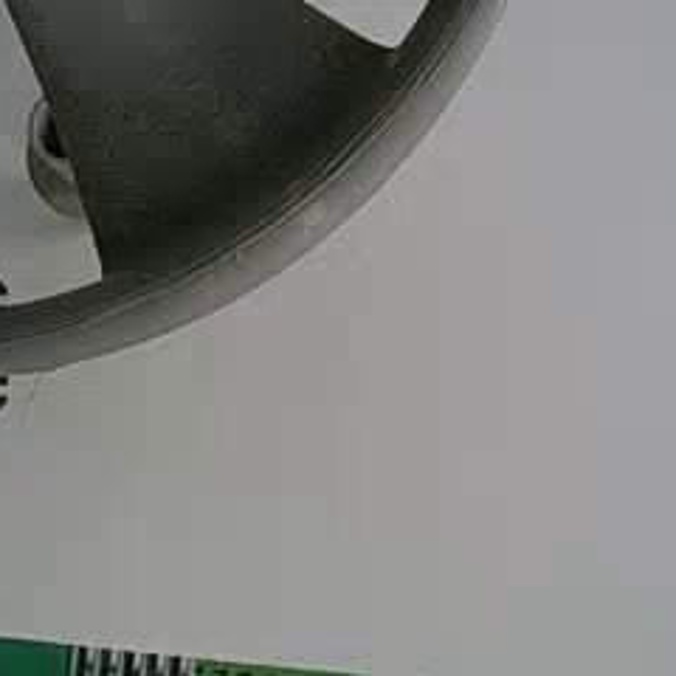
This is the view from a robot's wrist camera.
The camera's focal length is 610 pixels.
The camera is 390 millimeters above the table.
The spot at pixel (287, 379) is 0 millimeters above the table.
